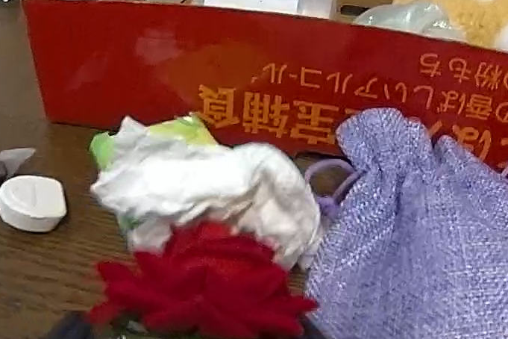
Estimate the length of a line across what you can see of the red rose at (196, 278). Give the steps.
True span: about 4.7 cm
Opposite edges: (98, 268), (289, 289)
Span in the image = sqrt((289 - 98)^2 + (289 - 268)^2) = 192 px
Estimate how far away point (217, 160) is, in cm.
13.9
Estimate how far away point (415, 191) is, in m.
0.179
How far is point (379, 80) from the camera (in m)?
0.212
